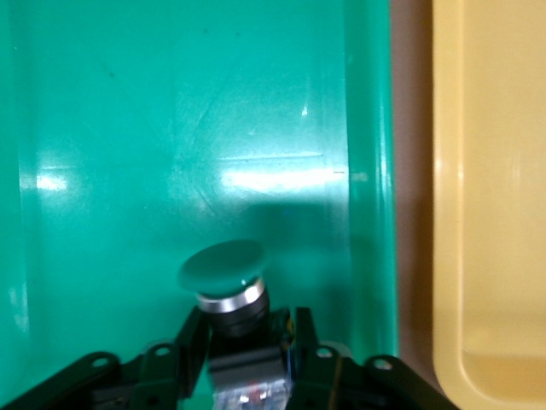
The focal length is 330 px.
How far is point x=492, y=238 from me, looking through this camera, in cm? 19.2 centimetres
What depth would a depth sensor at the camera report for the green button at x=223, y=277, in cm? 12.5 centimetres
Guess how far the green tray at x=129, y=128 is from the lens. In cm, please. 20.5 centimetres
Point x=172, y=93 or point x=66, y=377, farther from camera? point x=172, y=93
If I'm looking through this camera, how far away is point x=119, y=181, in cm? 20.7 centimetres
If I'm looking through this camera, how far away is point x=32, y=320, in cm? 21.3 centimetres
